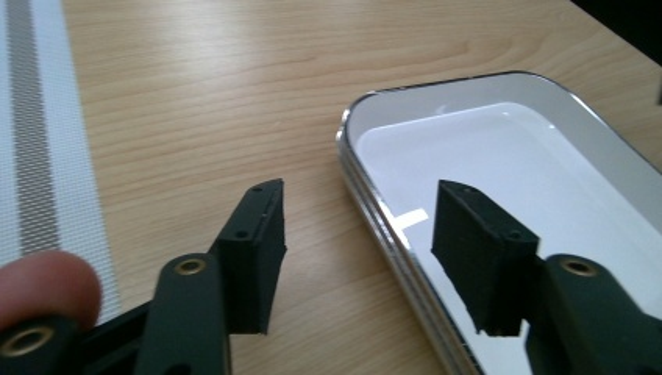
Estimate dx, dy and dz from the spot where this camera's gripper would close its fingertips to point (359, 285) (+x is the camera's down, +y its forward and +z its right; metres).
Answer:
(0.032, 0.026, 0.002)

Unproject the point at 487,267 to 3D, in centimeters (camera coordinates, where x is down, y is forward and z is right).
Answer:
(1.7, 7.4, 3.4)

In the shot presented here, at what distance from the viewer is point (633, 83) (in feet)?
0.950

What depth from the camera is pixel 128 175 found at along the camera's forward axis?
14.5 cm

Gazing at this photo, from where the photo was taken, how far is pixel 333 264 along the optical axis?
142 mm

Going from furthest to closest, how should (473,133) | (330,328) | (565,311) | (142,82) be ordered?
(473,133), (142,82), (330,328), (565,311)

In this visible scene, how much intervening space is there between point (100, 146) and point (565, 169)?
0.247 metres

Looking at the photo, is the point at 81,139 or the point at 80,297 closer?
the point at 80,297

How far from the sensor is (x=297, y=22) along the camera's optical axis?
237 mm

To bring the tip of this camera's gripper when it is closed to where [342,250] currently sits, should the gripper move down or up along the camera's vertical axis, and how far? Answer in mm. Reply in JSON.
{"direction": "down", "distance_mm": 20}

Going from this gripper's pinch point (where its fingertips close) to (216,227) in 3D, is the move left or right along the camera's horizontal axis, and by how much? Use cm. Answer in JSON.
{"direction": "left", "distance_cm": 5.7}

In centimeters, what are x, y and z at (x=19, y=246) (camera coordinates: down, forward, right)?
(2.1, 12.1, -11.2)

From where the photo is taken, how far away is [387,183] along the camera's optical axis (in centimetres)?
16.9

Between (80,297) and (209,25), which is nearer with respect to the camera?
(80,297)

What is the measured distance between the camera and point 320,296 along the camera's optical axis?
0.437 ft

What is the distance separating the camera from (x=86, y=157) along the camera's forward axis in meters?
0.146

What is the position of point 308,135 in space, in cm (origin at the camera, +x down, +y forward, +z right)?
(-2.8, 17.9, -1.2)

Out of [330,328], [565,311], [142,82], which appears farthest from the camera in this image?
[142,82]

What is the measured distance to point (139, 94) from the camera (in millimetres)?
172

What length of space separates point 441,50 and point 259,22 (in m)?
0.134

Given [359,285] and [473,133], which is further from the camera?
[473,133]

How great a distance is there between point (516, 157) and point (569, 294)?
0.162 meters

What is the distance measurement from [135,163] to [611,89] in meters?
0.348

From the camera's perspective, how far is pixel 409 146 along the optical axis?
186mm

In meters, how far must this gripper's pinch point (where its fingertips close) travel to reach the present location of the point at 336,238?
0.039

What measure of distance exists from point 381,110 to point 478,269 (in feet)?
0.371

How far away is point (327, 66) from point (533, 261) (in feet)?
0.586
